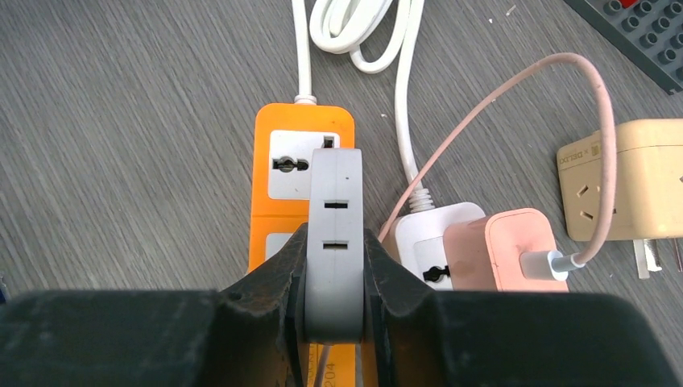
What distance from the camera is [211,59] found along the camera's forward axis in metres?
0.202

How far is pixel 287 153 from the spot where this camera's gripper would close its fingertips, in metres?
0.046

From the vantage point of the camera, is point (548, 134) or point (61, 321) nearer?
point (61, 321)

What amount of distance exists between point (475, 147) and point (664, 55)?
0.144m

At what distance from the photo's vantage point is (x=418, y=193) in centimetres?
19.0

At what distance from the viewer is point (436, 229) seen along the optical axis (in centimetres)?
17.1

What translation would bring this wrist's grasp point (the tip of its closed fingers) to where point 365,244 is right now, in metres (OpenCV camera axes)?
(0.010, 0.000, -0.033)

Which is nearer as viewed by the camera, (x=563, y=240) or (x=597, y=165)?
(x=597, y=165)

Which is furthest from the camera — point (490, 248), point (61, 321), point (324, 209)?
point (490, 248)

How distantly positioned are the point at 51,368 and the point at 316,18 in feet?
0.649

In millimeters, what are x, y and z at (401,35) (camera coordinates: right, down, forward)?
(32, -88, 192)

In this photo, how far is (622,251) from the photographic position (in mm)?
214

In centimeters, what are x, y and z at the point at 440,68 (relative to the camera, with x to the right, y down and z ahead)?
(6.1, -7.9, 21.9)

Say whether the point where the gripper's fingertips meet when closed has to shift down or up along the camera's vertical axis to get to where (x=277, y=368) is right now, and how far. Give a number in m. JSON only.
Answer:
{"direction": "down", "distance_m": 0.019}

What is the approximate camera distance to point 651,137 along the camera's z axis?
0.163 meters

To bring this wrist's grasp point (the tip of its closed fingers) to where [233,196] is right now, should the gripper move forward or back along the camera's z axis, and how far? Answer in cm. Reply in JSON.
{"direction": "forward", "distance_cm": 4.2}

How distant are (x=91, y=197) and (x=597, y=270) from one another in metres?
0.293

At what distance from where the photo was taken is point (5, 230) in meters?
0.175

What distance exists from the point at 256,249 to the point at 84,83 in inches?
5.52

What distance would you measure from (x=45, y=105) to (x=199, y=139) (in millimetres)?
83

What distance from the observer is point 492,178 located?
212 millimetres

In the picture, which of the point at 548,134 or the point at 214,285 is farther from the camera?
the point at 548,134

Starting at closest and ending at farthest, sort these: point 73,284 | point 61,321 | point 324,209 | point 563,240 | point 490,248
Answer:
1. point 61,321
2. point 324,209
3. point 490,248
4. point 73,284
5. point 563,240

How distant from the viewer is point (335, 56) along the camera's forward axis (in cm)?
21.1

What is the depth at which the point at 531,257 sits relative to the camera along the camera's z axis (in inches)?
4.93

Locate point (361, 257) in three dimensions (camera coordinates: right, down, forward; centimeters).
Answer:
(0.5, 1.8, 10.1)

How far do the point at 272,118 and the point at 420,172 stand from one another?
8.4 cm
